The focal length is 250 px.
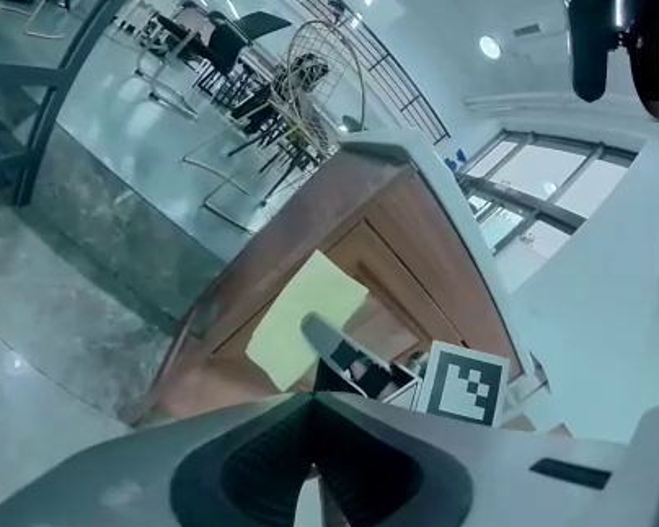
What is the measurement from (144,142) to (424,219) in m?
0.999

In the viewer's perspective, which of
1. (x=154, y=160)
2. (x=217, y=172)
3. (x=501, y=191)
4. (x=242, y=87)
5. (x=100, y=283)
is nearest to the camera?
(x=100, y=283)

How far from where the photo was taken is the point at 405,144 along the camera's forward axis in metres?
0.217

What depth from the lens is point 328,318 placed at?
0.818ft

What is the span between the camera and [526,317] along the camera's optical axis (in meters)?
2.303

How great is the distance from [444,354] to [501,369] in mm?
47

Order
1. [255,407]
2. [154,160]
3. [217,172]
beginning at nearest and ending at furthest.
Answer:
[255,407]
[154,160]
[217,172]

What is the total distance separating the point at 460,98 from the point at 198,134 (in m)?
6.360

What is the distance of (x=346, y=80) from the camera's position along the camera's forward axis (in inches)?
192.66

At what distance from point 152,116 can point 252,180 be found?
0.680 meters

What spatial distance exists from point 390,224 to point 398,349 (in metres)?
0.210

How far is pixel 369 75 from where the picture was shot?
496.7cm

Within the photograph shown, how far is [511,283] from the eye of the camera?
298.7cm

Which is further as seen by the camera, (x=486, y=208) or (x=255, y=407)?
(x=486, y=208)

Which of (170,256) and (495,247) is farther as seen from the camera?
(495,247)

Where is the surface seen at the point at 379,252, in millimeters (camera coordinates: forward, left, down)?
(275, -56, -13)

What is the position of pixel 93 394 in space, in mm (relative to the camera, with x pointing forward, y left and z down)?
(374, 533, 297)

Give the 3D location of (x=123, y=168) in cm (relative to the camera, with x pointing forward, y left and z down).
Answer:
(53.6, 57.3, -27.6)

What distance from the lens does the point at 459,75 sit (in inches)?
185.60

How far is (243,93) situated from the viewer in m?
3.207

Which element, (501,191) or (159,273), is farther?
(501,191)

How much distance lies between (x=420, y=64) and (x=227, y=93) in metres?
4.394

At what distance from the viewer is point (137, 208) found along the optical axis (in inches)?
21.44
